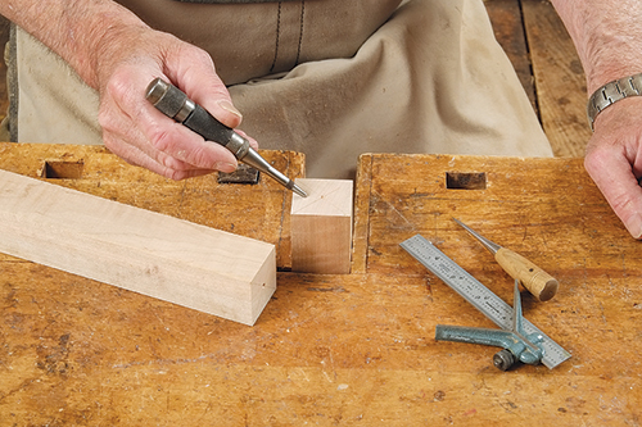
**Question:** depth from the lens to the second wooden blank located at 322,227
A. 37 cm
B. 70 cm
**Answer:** B.

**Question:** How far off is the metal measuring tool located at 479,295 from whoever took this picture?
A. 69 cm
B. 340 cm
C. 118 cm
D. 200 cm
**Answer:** A.

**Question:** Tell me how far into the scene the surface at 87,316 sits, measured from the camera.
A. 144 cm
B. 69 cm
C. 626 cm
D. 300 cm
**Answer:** B.

